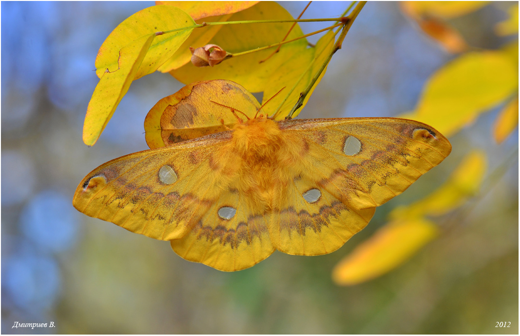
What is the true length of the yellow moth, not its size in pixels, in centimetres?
I make the yellow moth about 10.0 cm.
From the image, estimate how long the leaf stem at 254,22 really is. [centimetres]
I make the leaf stem at 254,22 about 4.4 cm.
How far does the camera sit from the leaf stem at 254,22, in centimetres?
That's 9.0 cm.
